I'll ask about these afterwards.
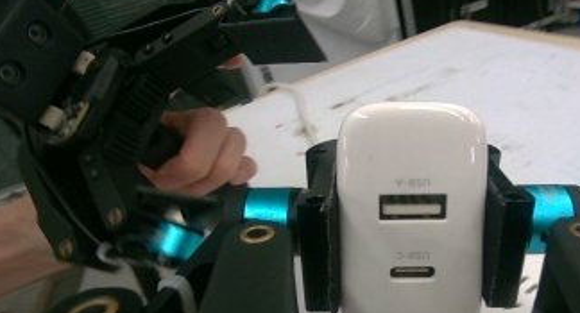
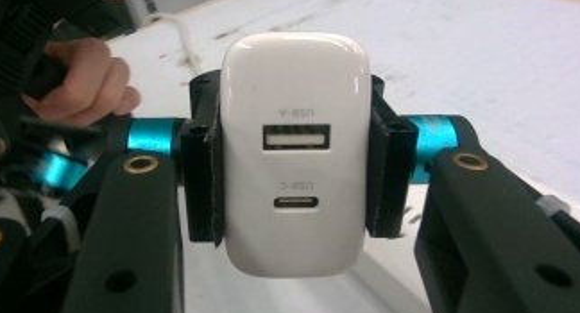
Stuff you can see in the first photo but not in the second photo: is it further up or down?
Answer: up
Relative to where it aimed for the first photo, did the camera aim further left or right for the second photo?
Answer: right
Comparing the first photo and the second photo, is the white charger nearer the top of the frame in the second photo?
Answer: yes
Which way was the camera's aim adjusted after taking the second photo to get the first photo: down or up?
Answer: up
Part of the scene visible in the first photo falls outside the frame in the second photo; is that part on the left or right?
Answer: left
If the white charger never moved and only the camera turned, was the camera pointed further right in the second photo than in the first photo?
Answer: yes
